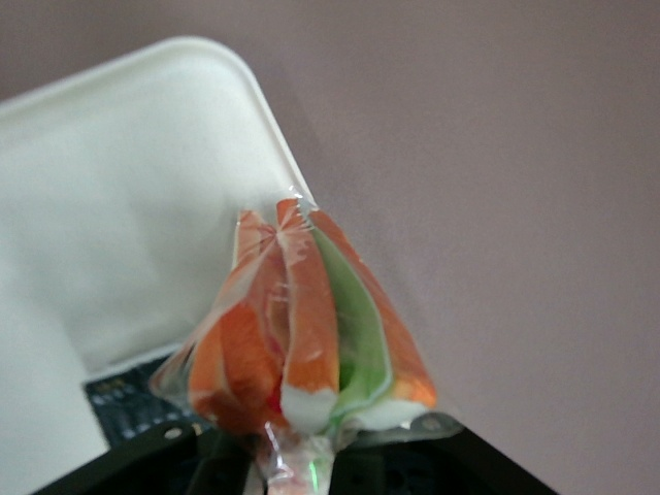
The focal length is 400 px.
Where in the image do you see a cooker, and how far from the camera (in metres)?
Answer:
I can't answer that: there isn't a cooker in the photo.
